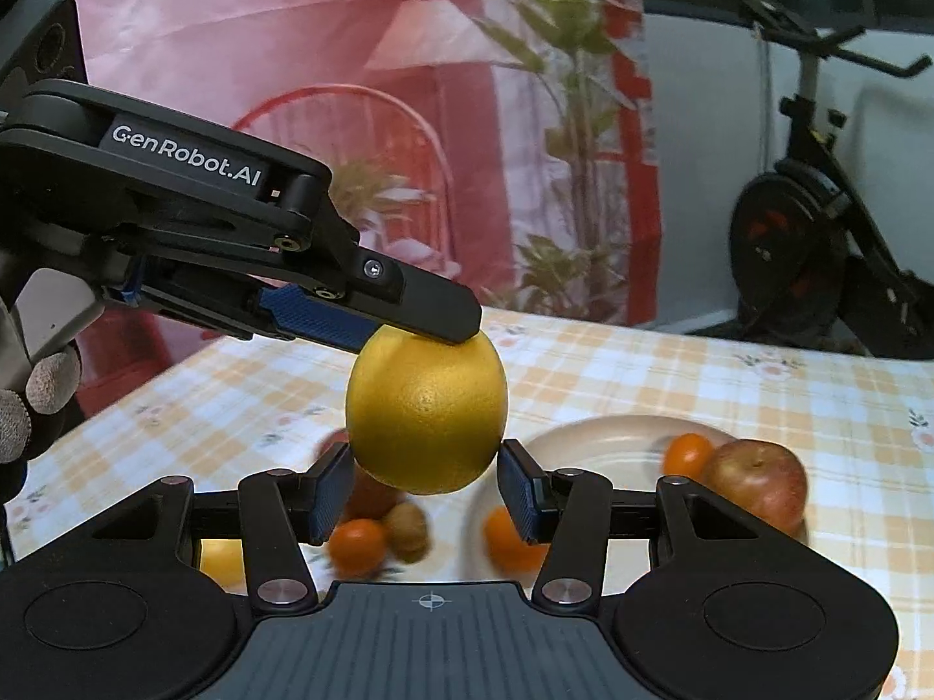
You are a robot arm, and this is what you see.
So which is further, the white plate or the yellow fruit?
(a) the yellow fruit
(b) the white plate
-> b
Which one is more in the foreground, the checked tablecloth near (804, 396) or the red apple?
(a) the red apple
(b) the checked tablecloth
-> a
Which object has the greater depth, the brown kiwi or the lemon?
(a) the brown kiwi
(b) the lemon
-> a
